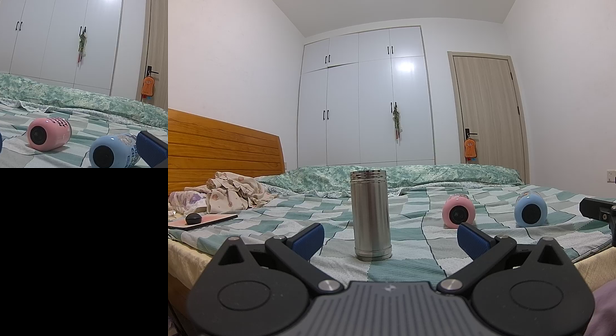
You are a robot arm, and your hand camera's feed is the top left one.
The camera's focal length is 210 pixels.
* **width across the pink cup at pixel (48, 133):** 8 centimeters
